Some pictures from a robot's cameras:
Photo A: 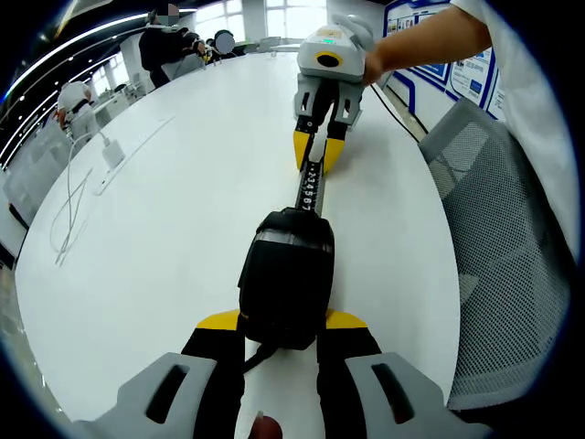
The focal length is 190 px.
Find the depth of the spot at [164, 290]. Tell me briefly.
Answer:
I'd estimate 15.6 cm.
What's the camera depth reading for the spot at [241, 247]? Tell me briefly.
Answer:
Its depth is about 18.4 cm.
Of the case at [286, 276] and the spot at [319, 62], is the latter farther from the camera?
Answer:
yes
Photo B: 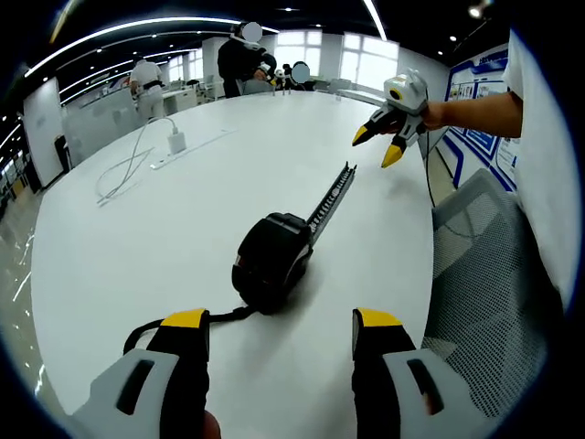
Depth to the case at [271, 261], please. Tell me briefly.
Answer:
I'd estimate 13.9 cm.
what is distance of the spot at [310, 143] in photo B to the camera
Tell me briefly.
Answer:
Roughly 50.5 cm.
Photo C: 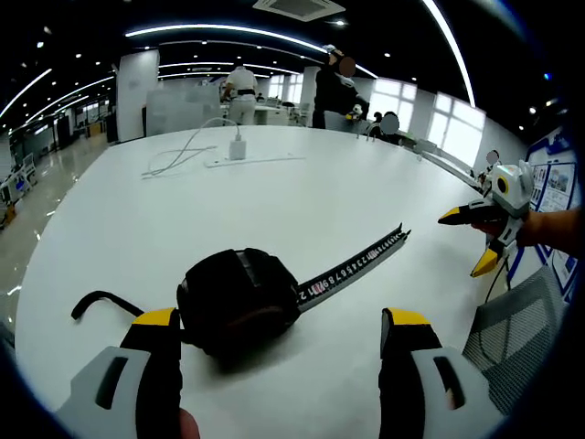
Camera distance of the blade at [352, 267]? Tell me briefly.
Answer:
It's roughly 22.1 cm from the lens.
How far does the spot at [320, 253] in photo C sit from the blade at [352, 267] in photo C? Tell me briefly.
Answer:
Close to 4.8 cm.
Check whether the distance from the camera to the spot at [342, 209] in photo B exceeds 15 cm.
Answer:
yes
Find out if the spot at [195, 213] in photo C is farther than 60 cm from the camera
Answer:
no
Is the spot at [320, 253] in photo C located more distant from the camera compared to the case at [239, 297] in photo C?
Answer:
yes
